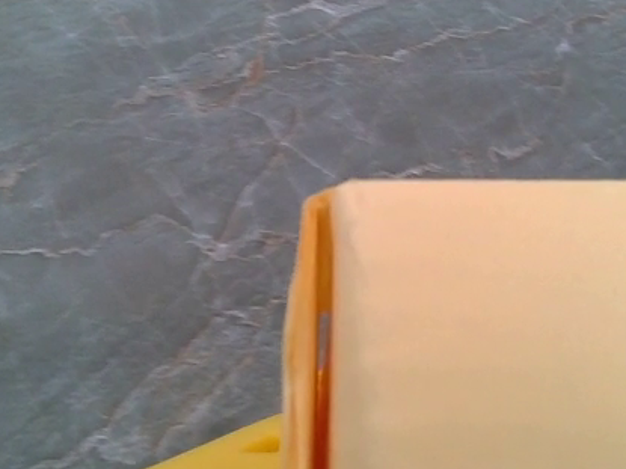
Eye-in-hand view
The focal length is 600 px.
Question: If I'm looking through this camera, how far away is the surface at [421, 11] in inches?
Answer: Looks like 7.0 in.

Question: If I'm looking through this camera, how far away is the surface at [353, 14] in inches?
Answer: Looks like 6.9 in.

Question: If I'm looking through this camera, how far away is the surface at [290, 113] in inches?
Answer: Looks like 6.3 in.

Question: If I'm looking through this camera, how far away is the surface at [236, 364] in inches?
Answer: Looks like 5.3 in.

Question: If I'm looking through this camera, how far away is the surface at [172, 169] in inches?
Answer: Looks like 5.9 in.

